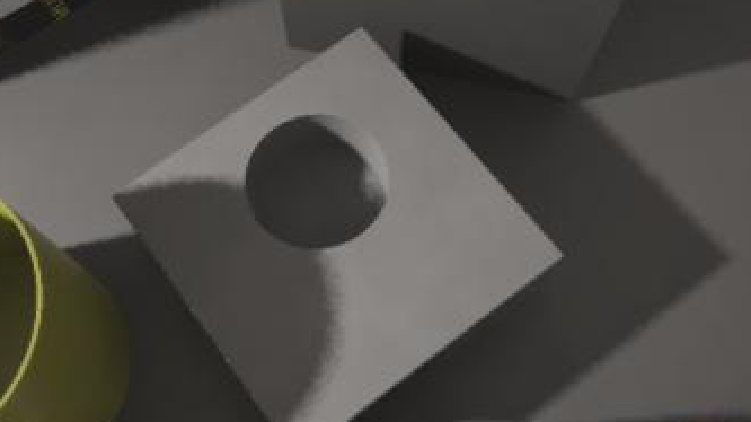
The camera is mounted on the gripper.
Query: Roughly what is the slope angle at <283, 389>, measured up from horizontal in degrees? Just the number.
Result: 0
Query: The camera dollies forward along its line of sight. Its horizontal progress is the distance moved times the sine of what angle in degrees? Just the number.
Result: 20
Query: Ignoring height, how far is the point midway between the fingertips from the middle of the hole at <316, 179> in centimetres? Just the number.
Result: 9.4
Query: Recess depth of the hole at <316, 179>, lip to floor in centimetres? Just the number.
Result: 2.4
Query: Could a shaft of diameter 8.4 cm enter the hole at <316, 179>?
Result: no
